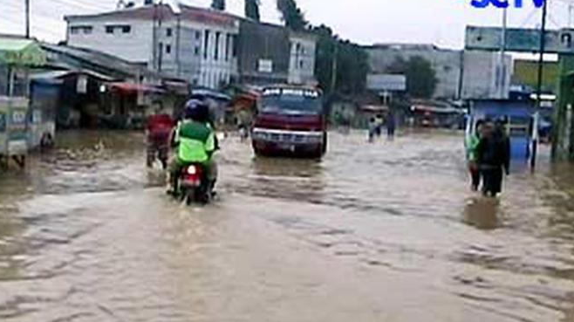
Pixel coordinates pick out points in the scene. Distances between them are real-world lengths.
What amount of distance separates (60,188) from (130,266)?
872 centimetres

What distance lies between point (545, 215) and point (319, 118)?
558 inches

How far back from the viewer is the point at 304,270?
10854 millimetres

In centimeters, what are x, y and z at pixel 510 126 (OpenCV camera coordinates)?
(764, -119, 3732)

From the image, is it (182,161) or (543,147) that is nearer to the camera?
(182,161)

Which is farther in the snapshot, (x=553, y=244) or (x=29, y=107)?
(x=29, y=107)

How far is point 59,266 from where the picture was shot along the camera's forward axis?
1043cm

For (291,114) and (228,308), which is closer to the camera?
(228,308)

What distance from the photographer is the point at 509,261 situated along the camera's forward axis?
12687mm

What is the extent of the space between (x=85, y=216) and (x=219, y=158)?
54.3 ft

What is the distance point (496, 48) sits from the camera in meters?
44.1

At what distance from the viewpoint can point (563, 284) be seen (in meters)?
11.2

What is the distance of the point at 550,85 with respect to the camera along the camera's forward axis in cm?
6540

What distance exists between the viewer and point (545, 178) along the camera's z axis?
31011 mm

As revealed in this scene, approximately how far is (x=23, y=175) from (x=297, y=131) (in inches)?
493

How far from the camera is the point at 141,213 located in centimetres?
1496

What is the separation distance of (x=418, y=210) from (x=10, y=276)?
10.0 metres

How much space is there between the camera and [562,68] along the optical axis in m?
45.6

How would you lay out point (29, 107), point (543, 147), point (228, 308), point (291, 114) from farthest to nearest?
1. point (543, 147)
2. point (291, 114)
3. point (29, 107)
4. point (228, 308)

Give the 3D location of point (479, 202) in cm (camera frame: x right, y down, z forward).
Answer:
(364, 79, 2068)

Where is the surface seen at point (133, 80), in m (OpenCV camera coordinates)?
(-8.27, -4.33, 58.89)

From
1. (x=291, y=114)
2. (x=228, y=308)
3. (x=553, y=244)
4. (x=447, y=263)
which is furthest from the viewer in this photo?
(x=291, y=114)

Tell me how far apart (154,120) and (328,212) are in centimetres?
732
